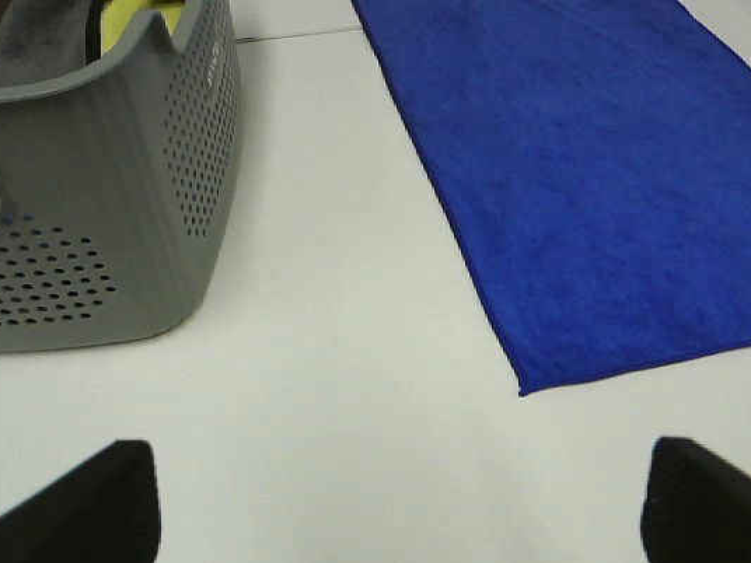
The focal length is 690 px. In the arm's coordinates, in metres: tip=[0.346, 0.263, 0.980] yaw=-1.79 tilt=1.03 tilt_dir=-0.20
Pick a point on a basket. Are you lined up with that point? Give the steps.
Basket: at (90, 210)
Spot straight below the gripper: below the image
Error right in the image ≈ -0.162 m
Error up in the image ≈ 0.210 m
Image right, in the arm's axes = (cos(yaw), sin(yaw)) = (cos(-1.79), sin(-1.79)) = (-0.217, -0.976)
Image up, in the arm's axes = (-sin(yaw), cos(yaw)) = (0.976, -0.217)
Move = error right × image right + error up × image up = -0.162 × (-0.217, -0.976) + 0.210 × (0.976, -0.217) = (0.240, 0.113) m
Goal = tip + move = (0.346, 0.263) + (0.240, 0.113) = (0.586, 0.376) m
Distance to move = √(0.240² + 0.113²) = 0.265 m
Lined up (within 0.02 m)? 0.265 ≥ 0.02, so no
